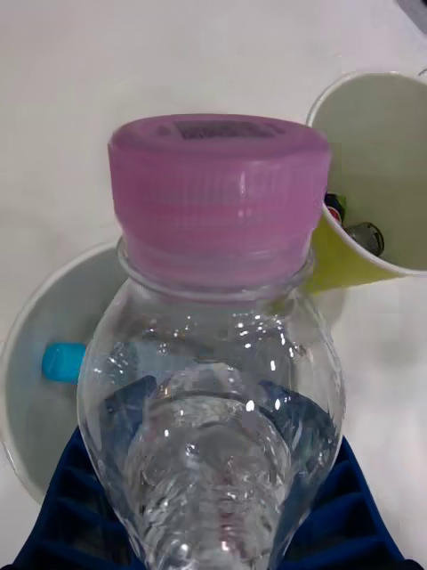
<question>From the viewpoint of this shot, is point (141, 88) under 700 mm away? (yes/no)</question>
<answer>yes</answer>
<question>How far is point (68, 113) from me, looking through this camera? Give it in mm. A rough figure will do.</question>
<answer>about 492 mm</answer>
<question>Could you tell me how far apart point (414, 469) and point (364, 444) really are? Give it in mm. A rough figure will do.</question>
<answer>about 85 mm</answer>
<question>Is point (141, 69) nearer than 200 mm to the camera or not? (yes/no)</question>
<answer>no</answer>
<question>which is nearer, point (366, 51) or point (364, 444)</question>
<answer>point (364, 444)</answer>
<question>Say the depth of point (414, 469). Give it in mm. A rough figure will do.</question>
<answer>about 499 mm</answer>
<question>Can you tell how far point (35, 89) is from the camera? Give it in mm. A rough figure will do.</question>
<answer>about 488 mm</answer>
